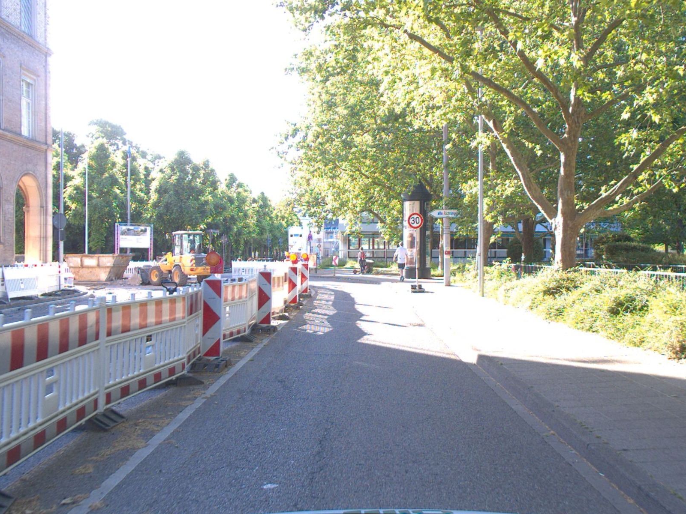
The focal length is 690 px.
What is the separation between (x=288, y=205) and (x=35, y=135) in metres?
28.7

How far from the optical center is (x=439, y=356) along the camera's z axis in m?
10.9

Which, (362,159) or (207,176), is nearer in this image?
(362,159)

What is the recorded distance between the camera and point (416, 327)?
15.6 m

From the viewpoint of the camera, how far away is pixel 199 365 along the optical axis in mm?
9241

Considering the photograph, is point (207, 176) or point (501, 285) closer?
point (501, 285)

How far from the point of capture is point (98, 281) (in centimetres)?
4102

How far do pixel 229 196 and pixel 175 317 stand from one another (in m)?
64.1

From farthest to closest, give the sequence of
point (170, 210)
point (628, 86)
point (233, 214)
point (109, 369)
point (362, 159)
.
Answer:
point (233, 214), point (170, 210), point (362, 159), point (628, 86), point (109, 369)

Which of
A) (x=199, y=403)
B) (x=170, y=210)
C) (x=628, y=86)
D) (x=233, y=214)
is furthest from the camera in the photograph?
(x=233, y=214)

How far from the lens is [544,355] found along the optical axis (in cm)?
991

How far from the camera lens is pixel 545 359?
959cm

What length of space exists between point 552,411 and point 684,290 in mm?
6198

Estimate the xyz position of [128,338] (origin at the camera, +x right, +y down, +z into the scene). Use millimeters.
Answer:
(-2057, 745, 6719)

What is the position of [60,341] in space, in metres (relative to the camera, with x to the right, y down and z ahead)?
(-2.12, 0.61, 5.26)

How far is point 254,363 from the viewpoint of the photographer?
9.94 metres

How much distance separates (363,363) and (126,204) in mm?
52881

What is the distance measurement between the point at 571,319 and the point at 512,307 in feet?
13.6

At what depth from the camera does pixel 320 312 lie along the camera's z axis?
742 inches

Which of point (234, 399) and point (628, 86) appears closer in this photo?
point (234, 399)

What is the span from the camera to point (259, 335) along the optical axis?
13509 millimetres

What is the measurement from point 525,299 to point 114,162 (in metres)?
47.4

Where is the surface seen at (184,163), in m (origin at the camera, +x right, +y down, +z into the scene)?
(-12.71, -7.13, 55.82)
